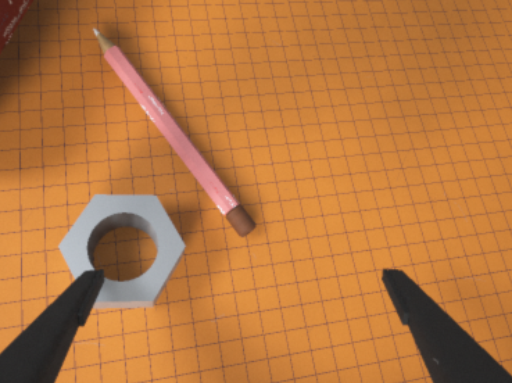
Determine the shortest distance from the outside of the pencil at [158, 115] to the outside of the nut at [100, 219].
around 0.021 metres

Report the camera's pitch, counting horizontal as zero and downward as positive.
around 68 degrees

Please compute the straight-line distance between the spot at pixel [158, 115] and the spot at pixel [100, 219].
around 0.055 metres

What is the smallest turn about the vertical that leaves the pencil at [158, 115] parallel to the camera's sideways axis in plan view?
around 51 degrees

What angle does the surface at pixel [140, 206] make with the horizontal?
around 1 degree

